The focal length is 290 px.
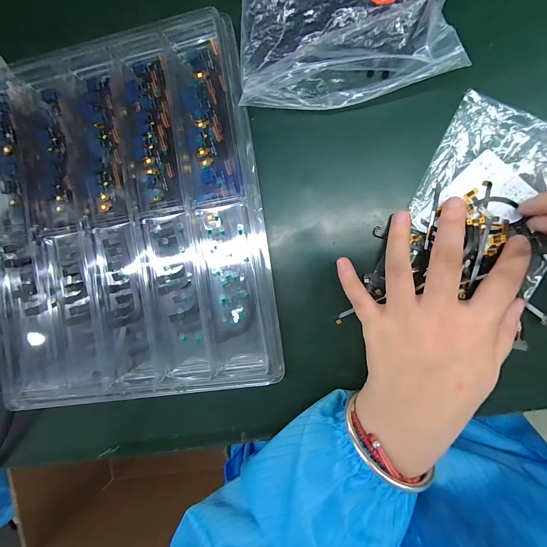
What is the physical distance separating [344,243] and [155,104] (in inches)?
7.04

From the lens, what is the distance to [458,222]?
18.6 cm

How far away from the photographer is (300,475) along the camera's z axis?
0.614ft

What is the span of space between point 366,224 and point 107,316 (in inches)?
8.28

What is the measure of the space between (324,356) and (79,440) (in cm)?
36.0

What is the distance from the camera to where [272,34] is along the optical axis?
20.1 cm

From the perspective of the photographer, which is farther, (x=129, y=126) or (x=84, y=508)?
(x=84, y=508)

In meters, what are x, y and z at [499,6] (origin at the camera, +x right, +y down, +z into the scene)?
(0.153, -0.182, 0.192)

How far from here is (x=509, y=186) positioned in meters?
0.196

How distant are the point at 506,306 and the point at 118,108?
1.004 feet

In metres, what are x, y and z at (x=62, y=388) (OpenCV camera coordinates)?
(-0.168, 0.091, 0.228)

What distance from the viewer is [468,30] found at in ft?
0.637

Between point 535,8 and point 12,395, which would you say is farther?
point 12,395

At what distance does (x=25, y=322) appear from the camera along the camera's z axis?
0.239 m

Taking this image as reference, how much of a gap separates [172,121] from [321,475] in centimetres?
26.6

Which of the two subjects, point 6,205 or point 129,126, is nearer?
point 129,126

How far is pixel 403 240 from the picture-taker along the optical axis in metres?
0.194

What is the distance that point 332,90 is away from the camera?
20.4 centimetres

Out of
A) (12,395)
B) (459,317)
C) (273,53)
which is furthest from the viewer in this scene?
(12,395)

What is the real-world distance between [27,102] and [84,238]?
0.129 m

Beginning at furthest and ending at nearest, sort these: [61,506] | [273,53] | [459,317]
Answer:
[61,506], [273,53], [459,317]

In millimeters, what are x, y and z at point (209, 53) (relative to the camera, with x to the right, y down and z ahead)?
(-48, -168, 213)

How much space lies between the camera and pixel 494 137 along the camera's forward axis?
19.4 centimetres
